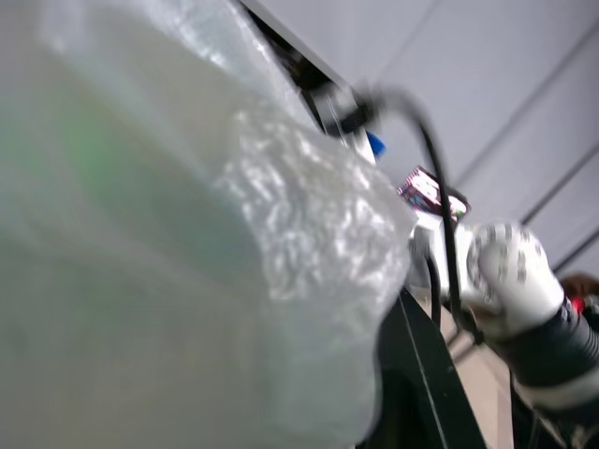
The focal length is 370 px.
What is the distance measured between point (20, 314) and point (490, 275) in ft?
0.770

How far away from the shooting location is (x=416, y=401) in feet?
0.201

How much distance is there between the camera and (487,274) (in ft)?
0.747

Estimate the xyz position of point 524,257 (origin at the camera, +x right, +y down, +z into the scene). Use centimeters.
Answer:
(13.6, 1.9, 22.1)

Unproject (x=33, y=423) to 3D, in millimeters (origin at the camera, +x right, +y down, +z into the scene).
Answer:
(-77, 57, 105)

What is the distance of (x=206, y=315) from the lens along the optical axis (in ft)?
0.343

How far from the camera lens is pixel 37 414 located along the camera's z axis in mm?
105

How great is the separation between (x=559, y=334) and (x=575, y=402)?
4.6 centimetres

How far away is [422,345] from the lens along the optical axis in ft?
0.221

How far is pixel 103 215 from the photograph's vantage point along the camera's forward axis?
0.405ft

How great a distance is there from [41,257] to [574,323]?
0.943 feet

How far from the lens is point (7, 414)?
10.2cm

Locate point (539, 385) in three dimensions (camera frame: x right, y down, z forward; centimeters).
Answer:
(15.8, 10.6, 24.0)

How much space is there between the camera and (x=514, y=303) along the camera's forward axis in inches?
8.91

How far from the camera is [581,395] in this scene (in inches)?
9.00
